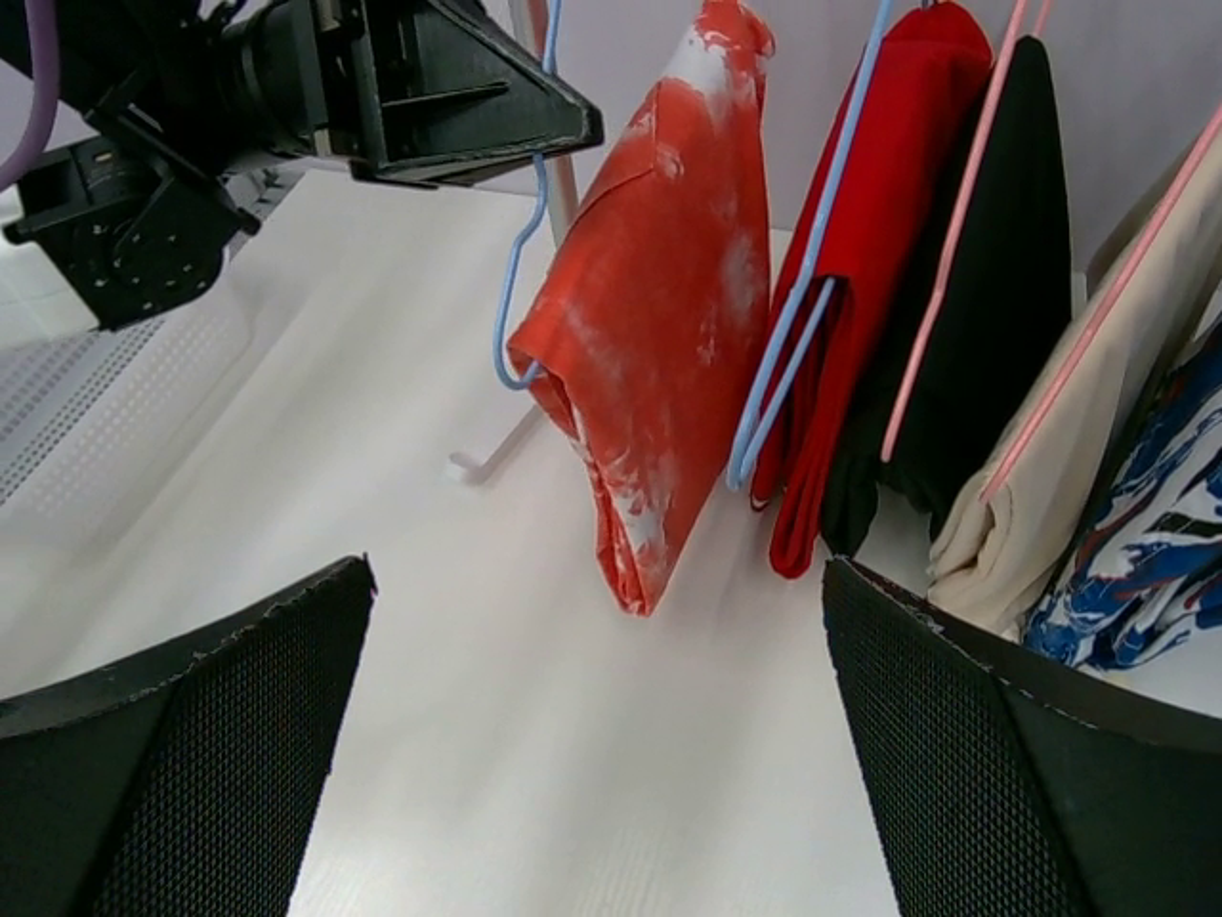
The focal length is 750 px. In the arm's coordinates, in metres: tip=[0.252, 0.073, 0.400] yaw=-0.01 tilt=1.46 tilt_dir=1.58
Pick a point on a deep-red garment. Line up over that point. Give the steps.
Deep-red garment: at (936, 58)
Where the gripper would land: (713, 836)
Error right in the image: about 0.165 m
Error up in the image: about 0.347 m
Image right, in the arm's axes = (cos(yaw), sin(yaw)) = (cos(-0.01), sin(-0.01)) = (1.000, -0.010)
Image up, in the arm's axes = (-sin(yaw), cos(yaw)) = (0.010, 1.000)
Move = error right * image right + error up * image up = 0.165 * (1.000, -0.010) + 0.347 * (0.010, 1.000) = (0.168, 0.345) m
Goal = tip + move = (0.252, 0.073) + (0.168, 0.345) = (0.420, 0.418) m
Length of the move = sqrt(0.168^2 + 0.345^2) = 0.384 m
Lined up before the move (within 0.02 m)? 0.384 >= 0.02, so no
